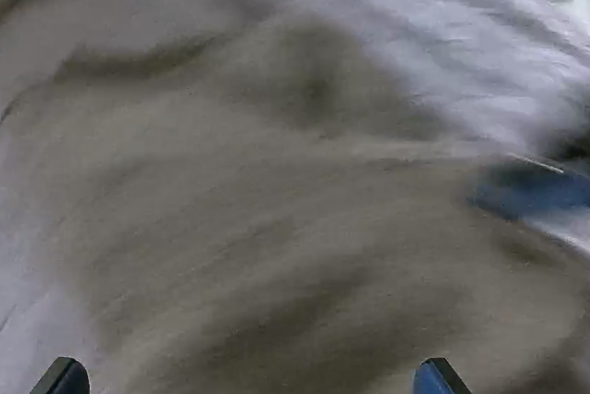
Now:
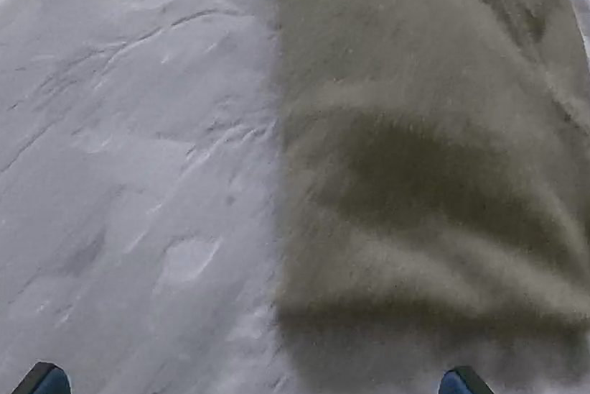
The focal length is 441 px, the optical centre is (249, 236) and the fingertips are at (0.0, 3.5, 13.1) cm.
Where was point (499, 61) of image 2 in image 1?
[293, 172]
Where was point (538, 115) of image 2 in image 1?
[370, 191]
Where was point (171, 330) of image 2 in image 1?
out of view
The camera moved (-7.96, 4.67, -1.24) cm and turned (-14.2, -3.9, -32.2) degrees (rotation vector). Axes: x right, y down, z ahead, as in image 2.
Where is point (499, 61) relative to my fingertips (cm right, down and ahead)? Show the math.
In image 1: (293, 172)
Lens distortion: too large to triangulate
Depth: about 20.6 cm
Right of the camera: about 14.1 cm
Down from the camera: about -9.8 cm
From the fingertips = (right, down, depth) - fingertips = (14.1, -9.8, 20.6) - (0.0, 3.5, 13.1) = (14.1, -13.3, 7.5) cm
Would closing now pinch that exact spot? no
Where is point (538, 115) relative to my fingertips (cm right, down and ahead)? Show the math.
In image 1: (370, 191)
Lens distortion: too large to triangulate
Depth: about 20.4 cm
Right of the camera: about 16.4 cm
Down from the camera: about -6.8 cm
From the fingertips = (right, down, depth) - fingertips = (16.4, -6.8, 20.4) - (0.0, 3.5, 13.1) = (16.4, -10.3, 7.3) cm
Would closing now pinch that exact spot? no
